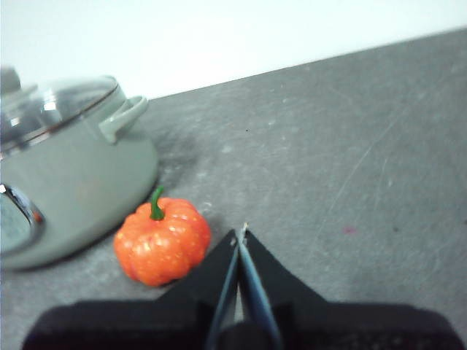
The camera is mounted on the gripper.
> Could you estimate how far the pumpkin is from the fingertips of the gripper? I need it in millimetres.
157
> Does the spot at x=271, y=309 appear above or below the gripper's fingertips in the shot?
below
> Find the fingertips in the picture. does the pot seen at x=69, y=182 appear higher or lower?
higher
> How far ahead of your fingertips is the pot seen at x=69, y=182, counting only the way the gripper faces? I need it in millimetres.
184
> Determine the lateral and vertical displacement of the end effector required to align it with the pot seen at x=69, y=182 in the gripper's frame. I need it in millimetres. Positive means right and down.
(-165, 53)
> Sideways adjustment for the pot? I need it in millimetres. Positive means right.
-165
